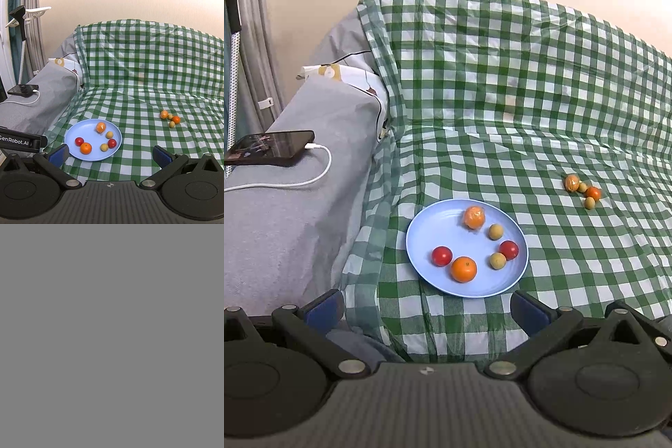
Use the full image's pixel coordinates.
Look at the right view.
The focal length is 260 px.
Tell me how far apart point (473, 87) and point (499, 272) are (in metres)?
0.532

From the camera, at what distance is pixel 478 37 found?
0.572m

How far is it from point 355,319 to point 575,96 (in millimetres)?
834

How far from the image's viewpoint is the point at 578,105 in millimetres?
687

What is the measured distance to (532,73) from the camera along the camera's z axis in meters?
0.631

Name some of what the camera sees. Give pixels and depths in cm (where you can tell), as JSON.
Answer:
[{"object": "black smartphone", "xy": [269, 147], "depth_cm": 29.7}, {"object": "white charging cable", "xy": [274, 186]}]

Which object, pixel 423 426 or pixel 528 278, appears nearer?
pixel 423 426

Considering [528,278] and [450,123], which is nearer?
[528,278]

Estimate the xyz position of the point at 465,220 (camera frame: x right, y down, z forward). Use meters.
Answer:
(0.030, -0.006, 0.445)

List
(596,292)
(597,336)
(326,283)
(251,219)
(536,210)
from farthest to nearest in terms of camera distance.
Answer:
(536,210), (596,292), (326,283), (251,219), (597,336)

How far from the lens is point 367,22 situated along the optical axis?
0.502m

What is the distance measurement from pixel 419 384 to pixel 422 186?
0.454 metres

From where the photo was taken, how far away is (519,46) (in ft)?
1.904

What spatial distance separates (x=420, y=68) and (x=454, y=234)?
0.480 metres

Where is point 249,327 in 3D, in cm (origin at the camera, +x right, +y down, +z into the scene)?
(-6.8, 3.6, 6.3)

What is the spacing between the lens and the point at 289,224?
0.259 metres

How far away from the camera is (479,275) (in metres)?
0.390

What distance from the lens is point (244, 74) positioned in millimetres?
520
